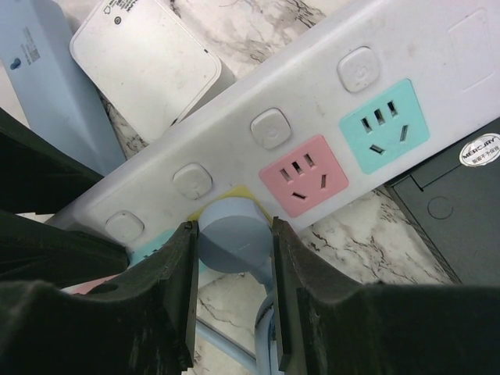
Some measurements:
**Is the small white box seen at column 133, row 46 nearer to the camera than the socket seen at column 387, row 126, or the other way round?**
The socket.

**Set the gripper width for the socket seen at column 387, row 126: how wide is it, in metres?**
0.034 metres.

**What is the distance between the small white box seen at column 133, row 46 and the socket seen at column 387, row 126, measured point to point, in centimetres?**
16.2 centimetres.

